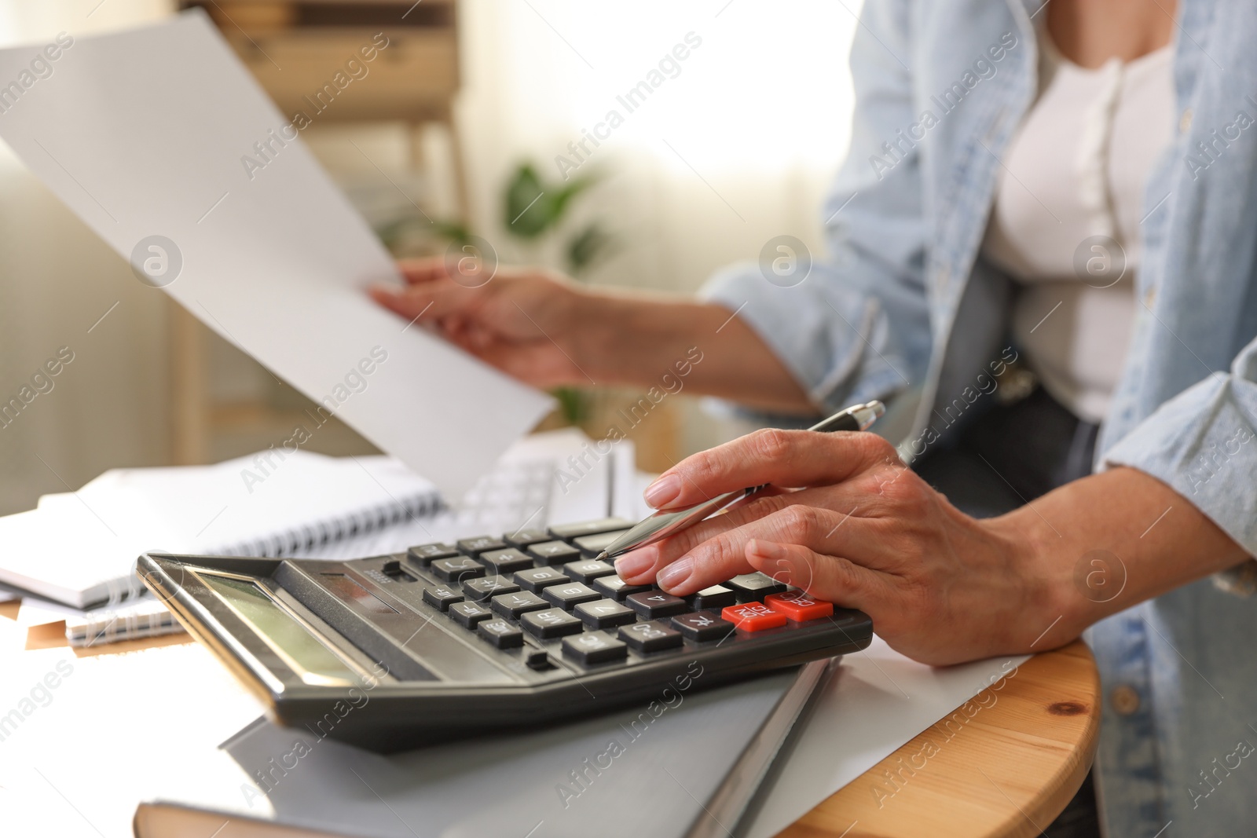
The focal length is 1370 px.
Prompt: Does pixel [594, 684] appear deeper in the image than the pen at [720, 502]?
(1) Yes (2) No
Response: 2

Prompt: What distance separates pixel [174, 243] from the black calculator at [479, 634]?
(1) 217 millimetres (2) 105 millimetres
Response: 1

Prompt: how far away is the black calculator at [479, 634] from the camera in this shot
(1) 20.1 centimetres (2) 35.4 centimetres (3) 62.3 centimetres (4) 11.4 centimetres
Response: 2

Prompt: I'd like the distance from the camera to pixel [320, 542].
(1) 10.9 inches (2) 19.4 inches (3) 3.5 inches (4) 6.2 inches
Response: 2

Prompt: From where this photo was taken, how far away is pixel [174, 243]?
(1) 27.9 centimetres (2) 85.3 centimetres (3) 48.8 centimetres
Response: 3

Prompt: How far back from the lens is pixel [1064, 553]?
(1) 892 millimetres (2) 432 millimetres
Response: 2

